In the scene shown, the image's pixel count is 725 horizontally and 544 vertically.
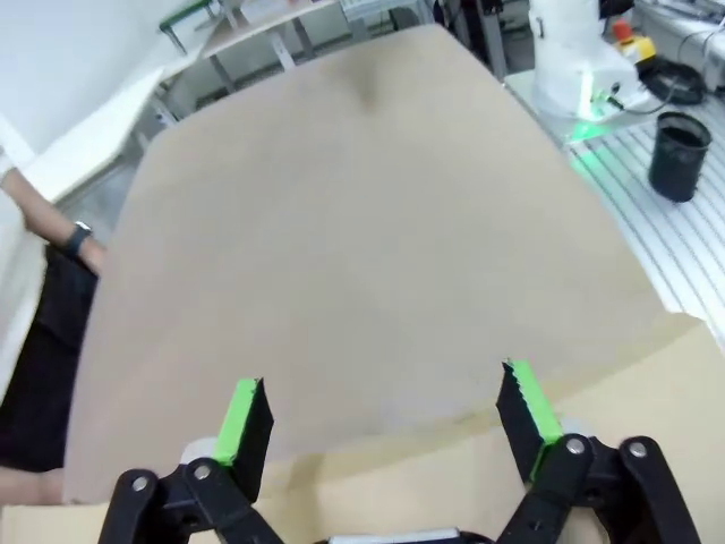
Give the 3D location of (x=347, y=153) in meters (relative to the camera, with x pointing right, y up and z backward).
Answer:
(-0.018, 0.146, -0.467)

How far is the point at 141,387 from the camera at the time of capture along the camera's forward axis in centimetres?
36.4

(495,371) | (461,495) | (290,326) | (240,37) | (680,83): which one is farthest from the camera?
(240,37)

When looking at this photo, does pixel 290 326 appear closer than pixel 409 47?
Yes

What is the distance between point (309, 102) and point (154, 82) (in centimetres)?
81.0

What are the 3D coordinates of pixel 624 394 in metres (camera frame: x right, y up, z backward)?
(0.099, -0.044, -0.129)

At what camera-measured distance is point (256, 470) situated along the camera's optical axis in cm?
10.6

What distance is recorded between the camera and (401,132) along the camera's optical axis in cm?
46.2

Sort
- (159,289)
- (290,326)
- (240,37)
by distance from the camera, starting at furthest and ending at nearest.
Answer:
(240,37), (159,289), (290,326)

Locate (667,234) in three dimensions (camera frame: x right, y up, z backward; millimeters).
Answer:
(395, 57, -426)

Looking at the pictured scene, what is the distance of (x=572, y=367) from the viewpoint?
25.4cm

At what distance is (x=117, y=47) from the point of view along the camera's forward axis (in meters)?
1.898

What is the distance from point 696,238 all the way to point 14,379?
34.82 inches

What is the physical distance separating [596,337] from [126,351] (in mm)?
451

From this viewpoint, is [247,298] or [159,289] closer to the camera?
[247,298]

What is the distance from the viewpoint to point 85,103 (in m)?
1.580

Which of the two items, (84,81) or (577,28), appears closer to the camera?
(577,28)

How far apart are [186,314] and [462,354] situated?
0.913 ft

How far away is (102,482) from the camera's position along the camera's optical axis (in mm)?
310

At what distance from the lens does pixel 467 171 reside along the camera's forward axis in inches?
15.44

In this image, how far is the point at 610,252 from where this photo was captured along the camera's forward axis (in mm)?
293

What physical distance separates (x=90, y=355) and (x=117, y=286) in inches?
3.93

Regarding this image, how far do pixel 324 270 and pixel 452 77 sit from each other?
0.335 meters
